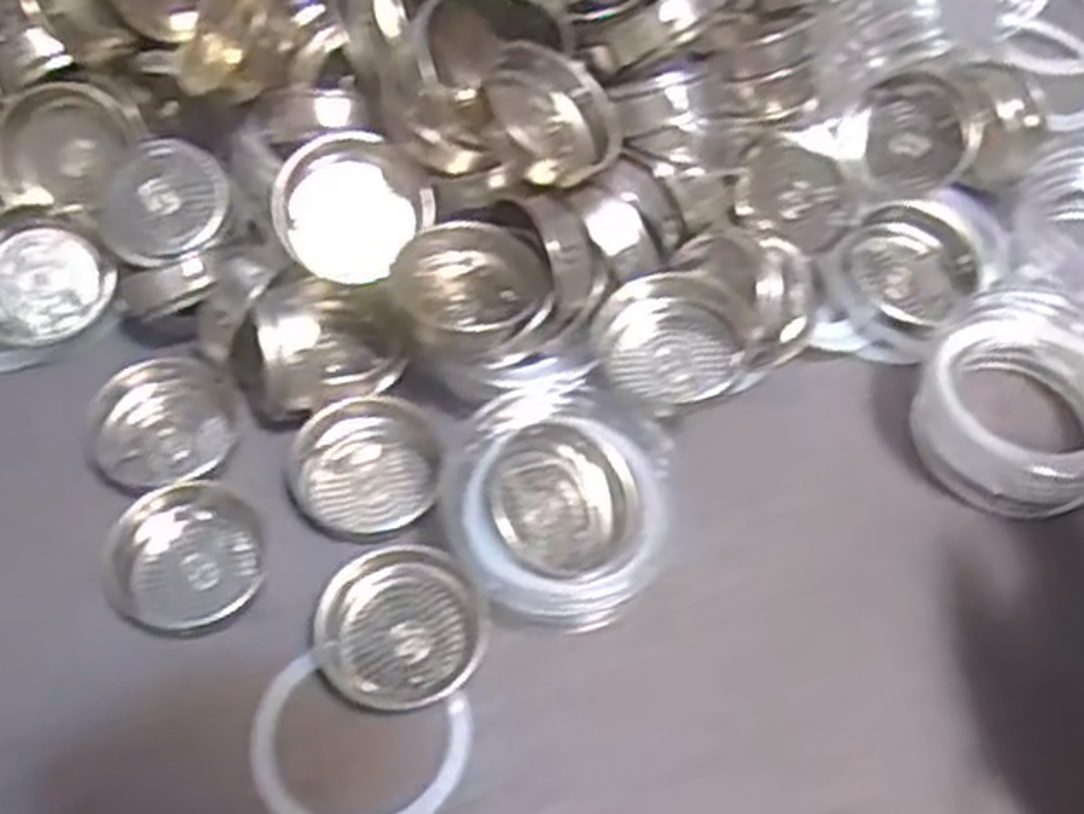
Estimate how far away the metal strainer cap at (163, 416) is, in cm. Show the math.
Opposite edges: (88, 421), (239, 421)
Real size ≈ 4.7 cm
Apparent size = 239 - 88 = 151 px
Focal length ≈ 1230 px
Distance from the camera = focal length · real size / apparent size = 1230 · 4.7 / 151 = 38.3 cm
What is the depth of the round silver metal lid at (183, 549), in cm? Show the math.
Opposite edges: (103, 558), (264, 558)
Real size ≈ 4.6 cm
Apparent size = 264 - 103 = 161 px
Distance from the camera = focal length · real size / apparent size = 1230 · 4.6 / 161 = 35.1 cm
